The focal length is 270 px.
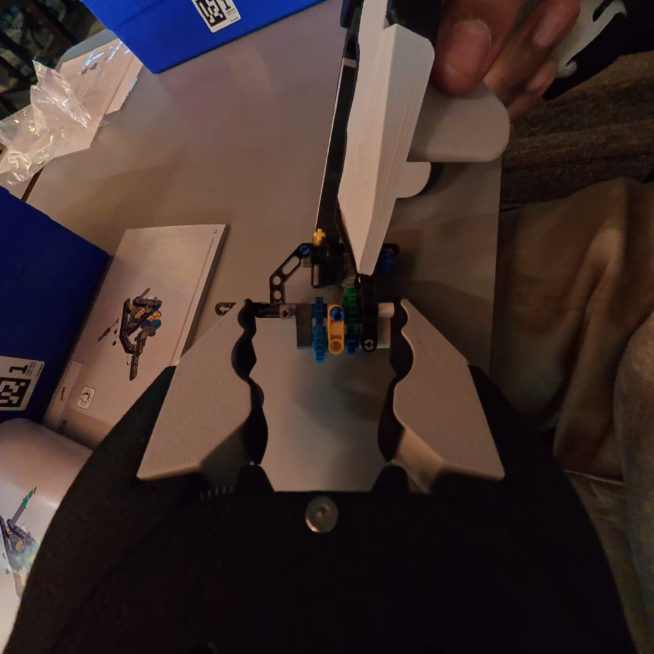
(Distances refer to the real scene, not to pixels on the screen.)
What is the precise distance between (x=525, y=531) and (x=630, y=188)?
0.751 feet

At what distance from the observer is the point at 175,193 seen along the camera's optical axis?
0.862 feet

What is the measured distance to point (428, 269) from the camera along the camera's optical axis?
0.155 m

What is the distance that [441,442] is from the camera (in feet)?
0.218

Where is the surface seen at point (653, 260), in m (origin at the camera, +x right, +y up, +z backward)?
(0.174, 0.036, -0.146)

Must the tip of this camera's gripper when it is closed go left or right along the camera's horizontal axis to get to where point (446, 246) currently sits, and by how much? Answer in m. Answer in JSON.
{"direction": "right", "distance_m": 0.068}

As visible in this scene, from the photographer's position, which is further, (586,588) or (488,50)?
(488,50)

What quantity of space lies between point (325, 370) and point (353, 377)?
0.67 inches

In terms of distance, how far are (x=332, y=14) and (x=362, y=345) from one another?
0.330 meters

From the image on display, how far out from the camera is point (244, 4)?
0.908ft

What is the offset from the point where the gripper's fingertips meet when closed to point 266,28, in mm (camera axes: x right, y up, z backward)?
(-65, 306, -141)

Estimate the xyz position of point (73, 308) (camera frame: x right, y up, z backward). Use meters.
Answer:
(-0.228, 0.017, -0.247)

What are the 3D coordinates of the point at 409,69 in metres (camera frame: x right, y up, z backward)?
(0.022, 0.070, -0.075)

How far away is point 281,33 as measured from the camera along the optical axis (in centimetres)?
28.0

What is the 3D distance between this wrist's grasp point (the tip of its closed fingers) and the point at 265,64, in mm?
284

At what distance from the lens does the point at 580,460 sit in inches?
5.53

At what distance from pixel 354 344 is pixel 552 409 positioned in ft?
0.459

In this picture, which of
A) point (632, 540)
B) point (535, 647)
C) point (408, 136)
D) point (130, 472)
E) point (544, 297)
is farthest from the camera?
point (544, 297)

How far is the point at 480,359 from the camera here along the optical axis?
13.2 centimetres

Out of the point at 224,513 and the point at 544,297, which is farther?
the point at 544,297

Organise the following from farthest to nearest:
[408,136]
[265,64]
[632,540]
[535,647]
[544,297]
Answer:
[265,64] → [544,297] → [632,540] → [408,136] → [535,647]

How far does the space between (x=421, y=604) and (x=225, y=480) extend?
47 millimetres

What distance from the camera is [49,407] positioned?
22.9 cm

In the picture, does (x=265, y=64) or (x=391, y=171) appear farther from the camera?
(x=265, y=64)

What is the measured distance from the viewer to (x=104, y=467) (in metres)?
0.061

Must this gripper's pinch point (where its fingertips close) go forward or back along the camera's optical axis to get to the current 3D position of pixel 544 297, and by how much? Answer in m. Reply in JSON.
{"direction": "forward", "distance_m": 0.021}

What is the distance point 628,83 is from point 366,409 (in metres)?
1.394
